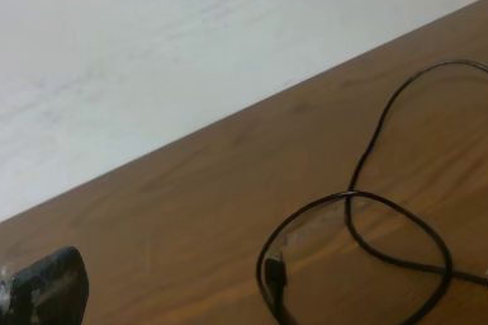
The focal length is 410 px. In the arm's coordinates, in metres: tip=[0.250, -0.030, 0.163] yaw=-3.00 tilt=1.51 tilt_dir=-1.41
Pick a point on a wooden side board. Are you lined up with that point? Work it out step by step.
Wooden side board: pixel (169, 224)
Where the gripper would land if lowered vertically: below the picture
Offset right in the picture ~ -0.193 m
Offset up in the picture ~ 0.283 m
Picture right, in the arm's axes = (cos(yaw), sin(yaw)) = (cos(-3.00), sin(-3.00)) = (-0.990, -0.141)
Picture up, in the arm's axes = (-sin(yaw), cos(yaw)) = (0.141, -0.990)
Move = offset right * picture right + offset up * picture up = -0.193 * (-0.990, -0.141) + 0.283 * (0.141, -0.990) = (0.231, -0.253) m
Goal = tip + move = (0.250, -0.030) + (0.231, -0.253) = (0.481, -0.283) m
Distance to move = sqrt(0.231**2 + (-0.253)**2) = 0.343 m
Lined up (within 0.02 m)? 0.343 >= 0.02, so no
